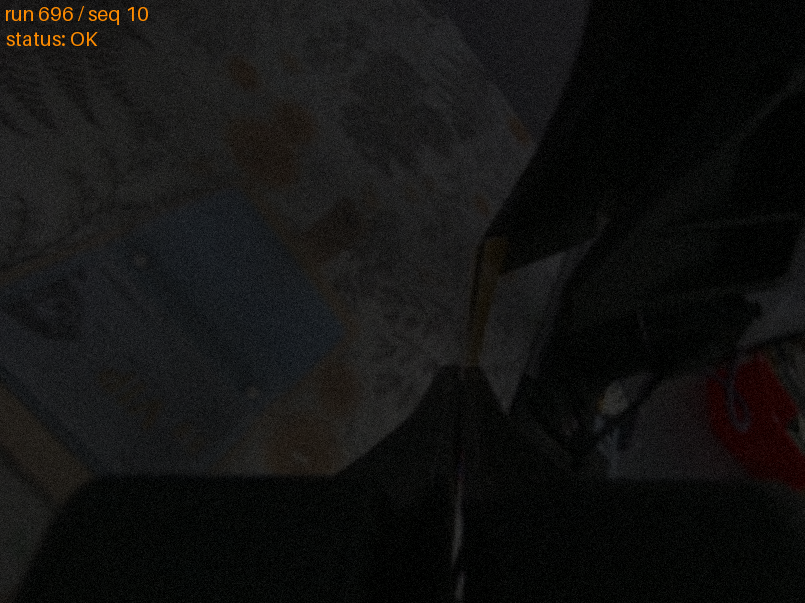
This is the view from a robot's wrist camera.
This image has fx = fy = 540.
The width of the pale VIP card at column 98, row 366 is 0.05 metres.
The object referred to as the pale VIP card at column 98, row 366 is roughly 0.09 metres long.
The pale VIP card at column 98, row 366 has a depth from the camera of 0.20 metres.
